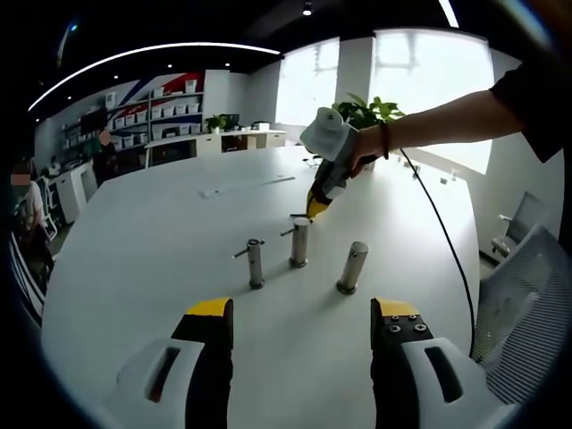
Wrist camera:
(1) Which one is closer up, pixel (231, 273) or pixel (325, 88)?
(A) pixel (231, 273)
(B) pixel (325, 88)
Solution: (A)
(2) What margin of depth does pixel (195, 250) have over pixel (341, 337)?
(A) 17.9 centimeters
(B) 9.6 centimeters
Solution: (B)
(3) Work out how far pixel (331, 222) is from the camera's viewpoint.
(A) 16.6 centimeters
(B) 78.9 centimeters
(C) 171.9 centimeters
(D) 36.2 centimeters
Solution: (D)
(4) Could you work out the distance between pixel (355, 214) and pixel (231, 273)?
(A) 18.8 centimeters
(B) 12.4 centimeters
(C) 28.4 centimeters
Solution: (C)
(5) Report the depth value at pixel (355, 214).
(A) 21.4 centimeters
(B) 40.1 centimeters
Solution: (B)
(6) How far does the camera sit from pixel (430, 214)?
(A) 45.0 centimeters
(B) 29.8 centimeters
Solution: (A)
